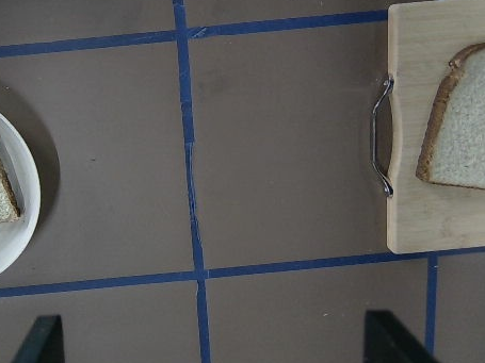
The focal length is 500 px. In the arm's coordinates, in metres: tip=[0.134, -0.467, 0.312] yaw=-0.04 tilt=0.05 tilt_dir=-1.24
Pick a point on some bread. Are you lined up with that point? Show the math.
Bread: at (466, 151)
Going straight down, the gripper lands at: (181, 154)
Error right in the image ≈ 0.259 m
Error up in the image ≈ 0.001 m
Image right, in the arm's axes = (cos(yaw), sin(yaw)) = (cos(-0.04), sin(-0.04)) = (0.999, -0.040)
Image up, in the arm's axes = (-sin(yaw), cos(yaw)) = (0.040, 0.999)
Move = error right × image right + error up × image up = 0.259 × (0.999, -0.040) + 0.001 × (0.040, 0.999) = (0.259, -0.009) m
New position = tip + move = (0.134, -0.467) + (0.259, -0.009) = (0.393, -0.476) m
Length of the move = √(0.259² + (-0.009)²) = 0.259 m
Lined up (within 0.02 m)? 0.259 ≥ 0.02, so no
